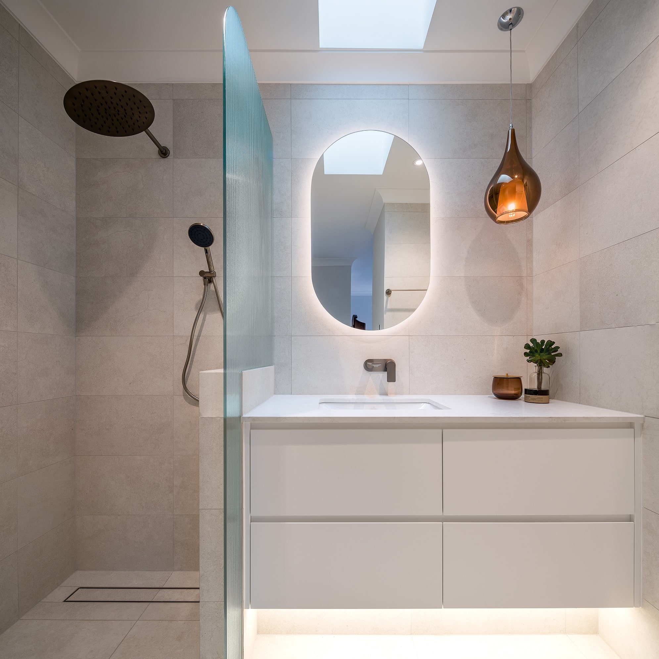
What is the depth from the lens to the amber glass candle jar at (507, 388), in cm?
163.4
